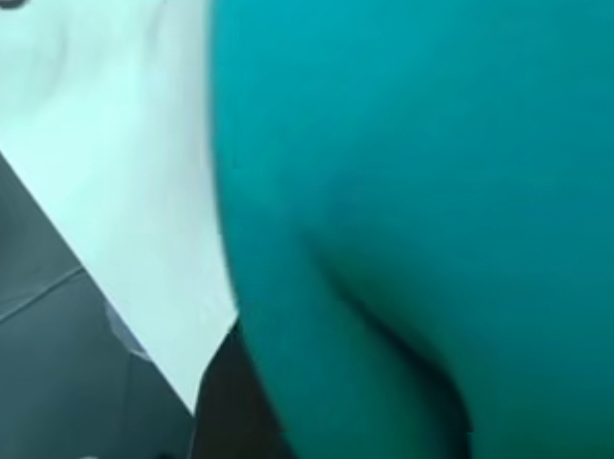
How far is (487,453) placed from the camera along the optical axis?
0.194 feet

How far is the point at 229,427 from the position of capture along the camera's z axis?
0.07m

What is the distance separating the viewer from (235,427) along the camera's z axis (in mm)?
65

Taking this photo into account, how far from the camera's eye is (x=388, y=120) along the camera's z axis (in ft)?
0.17

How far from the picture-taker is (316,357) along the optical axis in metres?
0.06

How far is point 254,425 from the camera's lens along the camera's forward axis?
0.07 meters
